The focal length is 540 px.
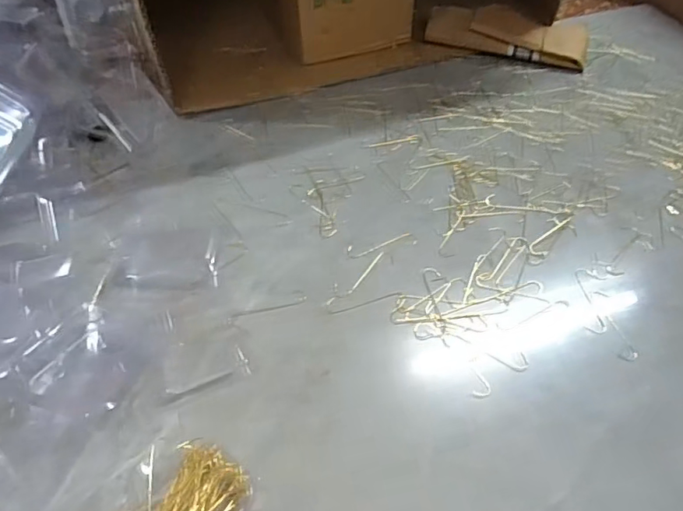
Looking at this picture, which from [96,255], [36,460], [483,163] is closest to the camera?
[36,460]

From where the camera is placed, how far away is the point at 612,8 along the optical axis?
0.834m

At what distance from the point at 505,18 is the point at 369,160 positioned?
1.053 ft

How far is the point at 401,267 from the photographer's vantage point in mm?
457

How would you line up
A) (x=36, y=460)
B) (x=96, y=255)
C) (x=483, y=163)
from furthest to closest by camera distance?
(x=483, y=163) → (x=96, y=255) → (x=36, y=460)

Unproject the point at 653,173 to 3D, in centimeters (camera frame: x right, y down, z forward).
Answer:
(31.8, -8.3, 54.9)

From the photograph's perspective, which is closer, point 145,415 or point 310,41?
point 145,415

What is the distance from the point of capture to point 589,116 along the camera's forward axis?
616mm

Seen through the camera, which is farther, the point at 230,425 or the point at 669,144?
the point at 669,144

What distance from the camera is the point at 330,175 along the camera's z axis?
54.0 cm

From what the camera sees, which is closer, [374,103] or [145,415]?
[145,415]

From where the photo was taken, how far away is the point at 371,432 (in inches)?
14.36

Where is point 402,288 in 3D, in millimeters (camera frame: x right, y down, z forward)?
(50, 27, 440)

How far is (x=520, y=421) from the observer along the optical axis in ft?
1.215

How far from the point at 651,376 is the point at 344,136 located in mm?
367

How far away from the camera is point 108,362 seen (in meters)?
0.392

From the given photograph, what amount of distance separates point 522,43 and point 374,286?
43.0cm

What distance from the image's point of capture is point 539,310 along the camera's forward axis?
0.431m

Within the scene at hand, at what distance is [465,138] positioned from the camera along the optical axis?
58.0 centimetres

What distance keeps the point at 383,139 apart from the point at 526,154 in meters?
0.150

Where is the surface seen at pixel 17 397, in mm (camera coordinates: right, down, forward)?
(-222, 98, 369)

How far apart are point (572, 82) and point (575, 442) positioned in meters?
0.467

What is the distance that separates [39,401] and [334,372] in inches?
8.06
